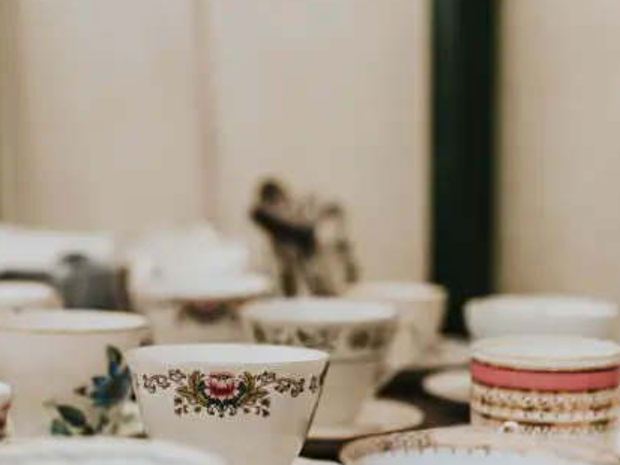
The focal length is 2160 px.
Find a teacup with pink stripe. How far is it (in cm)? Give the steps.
Position in the image: (548, 386)
Endpoints: (473, 378), (617, 392)
Apparent size = sqrt((617 - 473)**2 + (392 - 378)**2) = 145 px
True size ~ 6.3 cm
Depth = focal length * true size / apparent size = 2160 * 6.3 / 145 = 93.8 cm
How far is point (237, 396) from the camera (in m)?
0.898
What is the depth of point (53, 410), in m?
1.008
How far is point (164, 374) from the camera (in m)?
0.896
